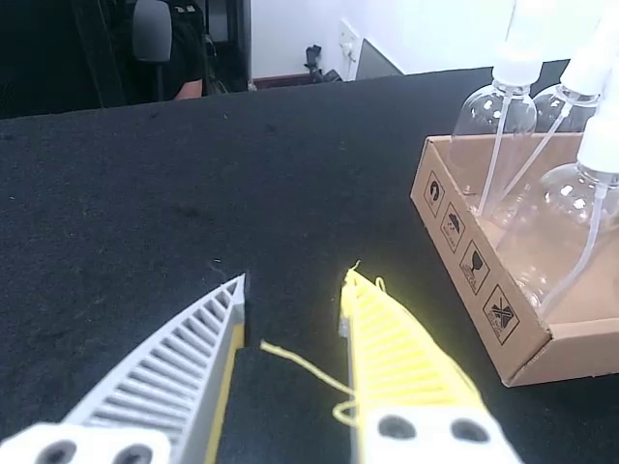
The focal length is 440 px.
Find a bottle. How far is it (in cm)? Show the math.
Position in the image: (499, 110)
Edge pixels: (469, 96), (536, 118)
Apparent span = sqrt((536 - 469)^2 + (118 - 96)^2) = 71 px
Real span: about 3.6 cm
Depth = focal length * real span / apparent span = 440 * 3.6 / 71 = 22.3 cm
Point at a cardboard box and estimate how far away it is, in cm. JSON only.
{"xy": [573, 345], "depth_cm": 18.1}
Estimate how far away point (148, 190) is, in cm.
33.1
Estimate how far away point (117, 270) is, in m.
0.28
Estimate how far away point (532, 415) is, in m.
0.22
